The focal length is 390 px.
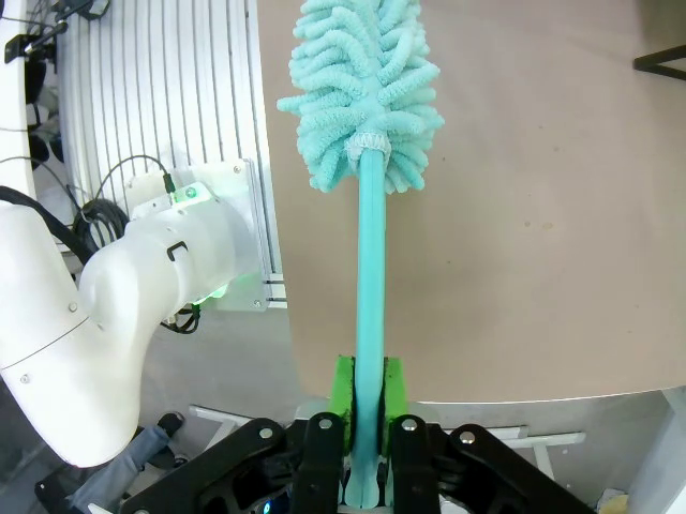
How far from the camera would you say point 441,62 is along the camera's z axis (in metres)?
0.32

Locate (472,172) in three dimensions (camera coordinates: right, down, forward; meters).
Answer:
(0.125, -0.090, 0.351)

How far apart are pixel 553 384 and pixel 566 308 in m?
0.10

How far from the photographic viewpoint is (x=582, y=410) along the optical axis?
1.32 metres

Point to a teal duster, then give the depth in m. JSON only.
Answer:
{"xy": [364, 87], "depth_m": 0.151}

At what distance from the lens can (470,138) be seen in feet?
1.12

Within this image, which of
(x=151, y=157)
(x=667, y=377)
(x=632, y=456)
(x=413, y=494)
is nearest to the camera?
(x=413, y=494)

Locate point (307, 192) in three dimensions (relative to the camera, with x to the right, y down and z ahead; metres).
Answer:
(-0.036, -0.076, 0.391)

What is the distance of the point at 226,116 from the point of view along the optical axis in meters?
0.52

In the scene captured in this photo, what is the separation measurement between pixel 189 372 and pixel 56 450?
1.61 metres

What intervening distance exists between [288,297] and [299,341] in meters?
0.06

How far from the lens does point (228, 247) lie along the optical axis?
0.52m

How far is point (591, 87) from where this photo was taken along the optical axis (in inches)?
11.60

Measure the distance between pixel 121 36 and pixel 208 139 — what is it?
272 millimetres

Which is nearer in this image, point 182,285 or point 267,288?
point 182,285

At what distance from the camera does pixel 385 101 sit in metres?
0.15

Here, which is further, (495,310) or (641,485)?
(641,485)

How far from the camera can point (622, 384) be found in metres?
0.39
